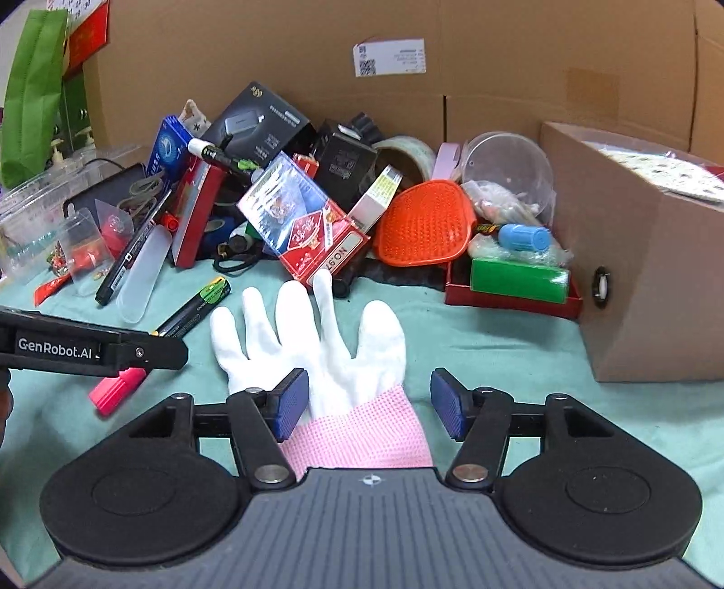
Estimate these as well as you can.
### Please tell me whether the red playing-card box at (317, 236) or the green box at (516, 281) is farther from the camera.
The red playing-card box

### Camera distance of the glove at (312, 335)?
Roughly 0.201 metres

### Which lies at the greater depth: the marker at (181, 322) or the point at (553, 191)?
The point at (553, 191)

### How far does the camera sit from the point at (506, 196)?
Roughly 0.234 metres

### Which one is farther, camera-wise: the point at (638, 213) or the cardboard wall at (453, 82)?
The cardboard wall at (453, 82)

### Depth difference? the brown cardboard box at (656, 272) vs. the point at (523, 425).
Roughly 0.034 metres

### which one is more distant the point at (186, 278) or the point at (524, 261)
The point at (186, 278)

### Distance from the marker at (181, 322) to the glove at (312, 335)?
Roughly 0.098 metres

